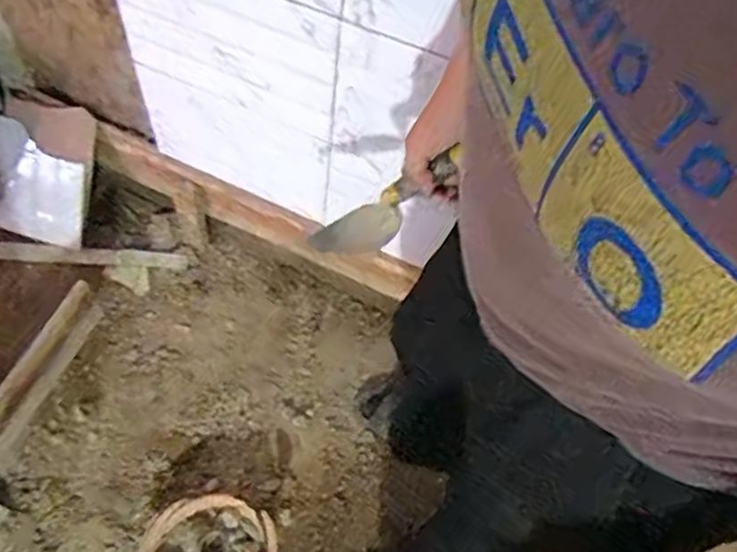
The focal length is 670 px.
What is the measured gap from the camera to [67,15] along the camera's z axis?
47.62 inches

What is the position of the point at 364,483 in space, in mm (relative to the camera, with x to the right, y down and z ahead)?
(-15, 449, 1426)

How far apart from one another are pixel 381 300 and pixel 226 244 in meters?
0.41

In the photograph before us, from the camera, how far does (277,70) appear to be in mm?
1098

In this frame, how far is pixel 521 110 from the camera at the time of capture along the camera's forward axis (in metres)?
0.31

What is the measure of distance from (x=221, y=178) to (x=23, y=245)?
55.1cm

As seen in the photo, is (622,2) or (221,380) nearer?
(622,2)

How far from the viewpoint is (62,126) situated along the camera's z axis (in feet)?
5.04

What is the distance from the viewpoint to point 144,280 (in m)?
1.60

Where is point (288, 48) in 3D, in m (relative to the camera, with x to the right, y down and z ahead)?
(-0.127, -0.334, 1.040)

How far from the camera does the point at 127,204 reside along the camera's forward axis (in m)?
1.67

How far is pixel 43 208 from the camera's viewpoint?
1.58m

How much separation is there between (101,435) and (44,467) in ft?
0.45

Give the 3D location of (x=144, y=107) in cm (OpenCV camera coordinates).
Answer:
(-45.8, -33.7, 135.0)

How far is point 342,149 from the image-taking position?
1.16 m

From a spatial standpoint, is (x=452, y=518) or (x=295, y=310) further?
(x=295, y=310)

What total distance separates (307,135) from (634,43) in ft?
3.23

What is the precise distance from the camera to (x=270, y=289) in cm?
162.2

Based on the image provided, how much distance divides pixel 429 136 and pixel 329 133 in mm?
388

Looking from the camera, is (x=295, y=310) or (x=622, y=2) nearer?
(x=622, y=2)

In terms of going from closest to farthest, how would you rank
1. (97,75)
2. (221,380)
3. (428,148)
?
(428,148) → (97,75) → (221,380)

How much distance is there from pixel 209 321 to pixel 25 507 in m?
0.58

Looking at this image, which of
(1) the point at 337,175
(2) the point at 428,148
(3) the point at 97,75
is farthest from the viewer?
(3) the point at 97,75
